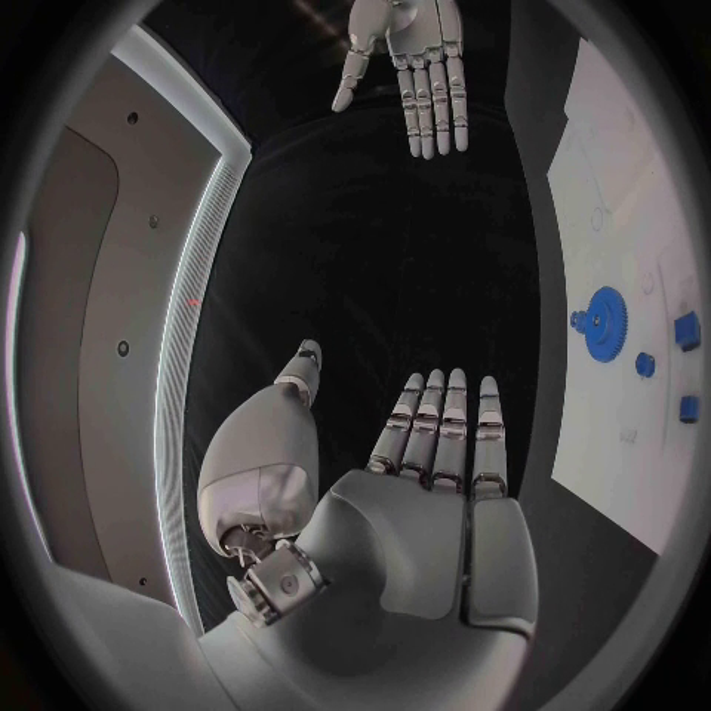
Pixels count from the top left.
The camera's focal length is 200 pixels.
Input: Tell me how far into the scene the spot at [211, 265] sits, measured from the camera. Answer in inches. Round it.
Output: roughly 46in
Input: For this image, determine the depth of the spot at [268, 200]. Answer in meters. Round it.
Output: roughly 0.95m
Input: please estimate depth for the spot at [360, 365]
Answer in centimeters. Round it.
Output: roughly 59cm
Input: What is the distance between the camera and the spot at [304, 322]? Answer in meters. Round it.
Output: roughly 0.69m
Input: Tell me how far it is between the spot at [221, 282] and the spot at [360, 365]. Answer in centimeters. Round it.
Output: roughly 104cm
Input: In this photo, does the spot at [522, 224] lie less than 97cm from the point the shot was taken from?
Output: yes
